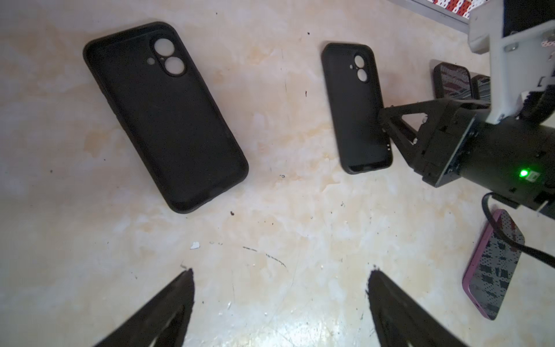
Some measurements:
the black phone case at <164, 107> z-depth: 6.8 inches
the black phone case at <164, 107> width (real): 3.0 inches
